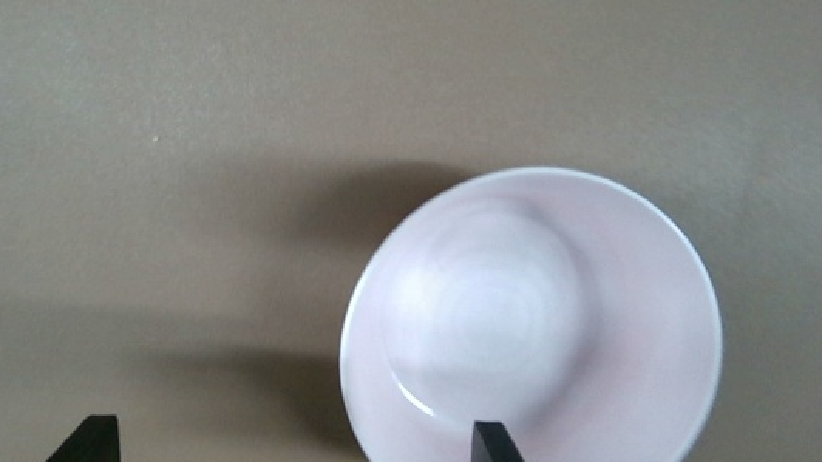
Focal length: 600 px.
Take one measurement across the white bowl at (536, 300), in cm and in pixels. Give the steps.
True span ~ 12.3 cm
Opposite edges: (340, 369), (718, 323)
Span in the image = sqrt((718 - 340)**2 + (369 - 323)**2) = 381 px
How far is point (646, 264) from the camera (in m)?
0.20
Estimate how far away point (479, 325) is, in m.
0.22
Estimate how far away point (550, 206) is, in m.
0.21
